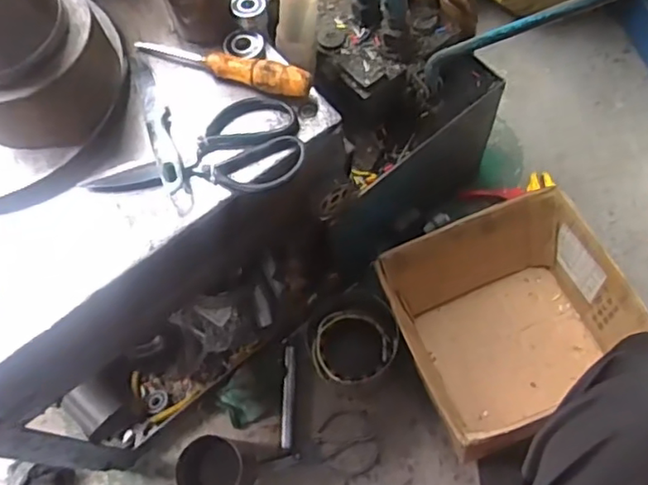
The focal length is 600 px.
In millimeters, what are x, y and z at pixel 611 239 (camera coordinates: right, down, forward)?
(512, -6, 1019)

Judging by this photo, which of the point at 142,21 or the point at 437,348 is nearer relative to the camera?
the point at 142,21

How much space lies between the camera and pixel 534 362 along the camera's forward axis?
0.89 metres

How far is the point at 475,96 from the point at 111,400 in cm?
67.6

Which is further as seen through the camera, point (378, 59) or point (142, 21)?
point (378, 59)

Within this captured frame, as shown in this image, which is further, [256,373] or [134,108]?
[256,373]

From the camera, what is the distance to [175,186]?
548 mm

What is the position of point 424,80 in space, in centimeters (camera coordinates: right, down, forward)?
(12.5, -19.9, 72.2)

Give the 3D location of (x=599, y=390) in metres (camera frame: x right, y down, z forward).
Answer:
(0.212, 0.113, 0.441)

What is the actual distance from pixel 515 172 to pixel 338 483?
61.9 cm

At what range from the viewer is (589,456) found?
1.452ft

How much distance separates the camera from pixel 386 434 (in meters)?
0.90

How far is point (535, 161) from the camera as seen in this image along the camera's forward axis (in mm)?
1079

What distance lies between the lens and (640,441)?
0.40 meters

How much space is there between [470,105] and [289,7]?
0.28m

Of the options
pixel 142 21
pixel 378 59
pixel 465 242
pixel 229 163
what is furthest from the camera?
pixel 465 242

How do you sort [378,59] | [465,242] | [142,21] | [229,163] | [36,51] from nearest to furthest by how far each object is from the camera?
[36,51]
[229,163]
[142,21]
[378,59]
[465,242]

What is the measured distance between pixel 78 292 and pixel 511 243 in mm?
623

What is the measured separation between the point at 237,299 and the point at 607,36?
0.94 metres

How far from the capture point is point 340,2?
0.77 meters

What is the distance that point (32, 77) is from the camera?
1.683 ft

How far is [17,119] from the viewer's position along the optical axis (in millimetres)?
535

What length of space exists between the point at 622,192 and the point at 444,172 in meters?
0.35
